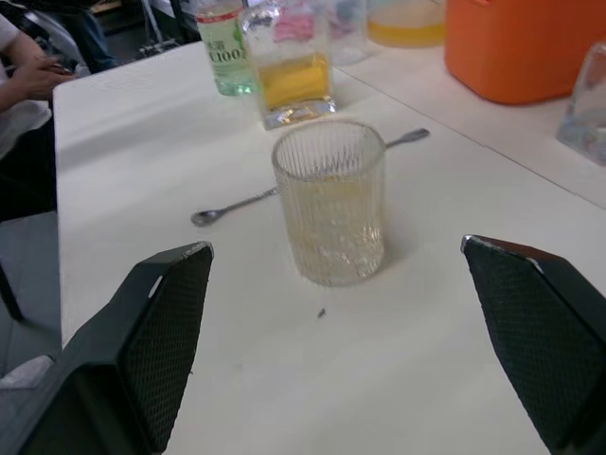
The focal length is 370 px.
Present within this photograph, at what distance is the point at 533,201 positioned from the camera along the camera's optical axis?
29.6 centimetres

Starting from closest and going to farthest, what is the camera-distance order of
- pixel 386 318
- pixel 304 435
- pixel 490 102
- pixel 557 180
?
pixel 304 435 < pixel 386 318 < pixel 557 180 < pixel 490 102

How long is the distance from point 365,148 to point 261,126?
0.237 meters

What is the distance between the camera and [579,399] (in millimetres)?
63

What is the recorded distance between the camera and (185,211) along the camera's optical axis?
0.344m

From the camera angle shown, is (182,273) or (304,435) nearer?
(182,273)

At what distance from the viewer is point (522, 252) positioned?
0.079 m

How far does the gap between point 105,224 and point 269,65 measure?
0.772ft

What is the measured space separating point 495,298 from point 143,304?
0.253 feet

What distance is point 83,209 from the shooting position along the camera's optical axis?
36.4 cm

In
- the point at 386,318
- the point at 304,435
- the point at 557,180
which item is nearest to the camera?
the point at 304,435

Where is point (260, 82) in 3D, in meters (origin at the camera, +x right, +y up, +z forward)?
(-0.046, 0.157, 0.414)

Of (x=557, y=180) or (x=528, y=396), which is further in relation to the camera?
(x=557, y=180)

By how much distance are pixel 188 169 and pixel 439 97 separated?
11.94 inches

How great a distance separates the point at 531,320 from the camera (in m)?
0.073

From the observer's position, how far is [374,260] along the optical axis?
260 mm

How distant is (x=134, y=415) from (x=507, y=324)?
7.8 cm

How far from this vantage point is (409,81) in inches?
19.00

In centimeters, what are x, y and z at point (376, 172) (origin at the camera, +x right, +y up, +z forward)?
(4.2, 3.0, 21.2)

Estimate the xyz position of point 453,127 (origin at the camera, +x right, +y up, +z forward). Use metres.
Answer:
(0.159, 0.102, 0.390)

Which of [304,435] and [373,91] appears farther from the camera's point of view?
[373,91]

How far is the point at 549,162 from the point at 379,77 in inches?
10.02

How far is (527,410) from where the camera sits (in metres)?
0.076
